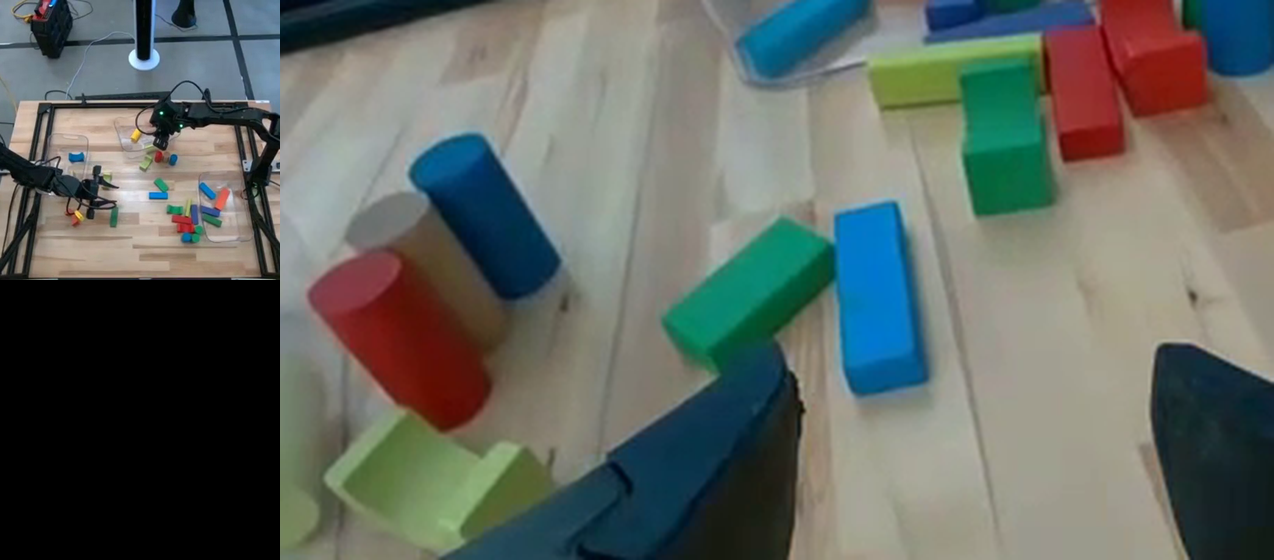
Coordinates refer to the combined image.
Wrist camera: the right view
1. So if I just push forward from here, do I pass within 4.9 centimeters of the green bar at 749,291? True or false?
False.
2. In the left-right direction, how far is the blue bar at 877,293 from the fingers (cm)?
Left by 1.6 centimeters.
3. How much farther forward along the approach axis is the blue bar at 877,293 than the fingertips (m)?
0.178 meters.
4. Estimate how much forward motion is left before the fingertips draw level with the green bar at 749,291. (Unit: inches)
7.5 inches.
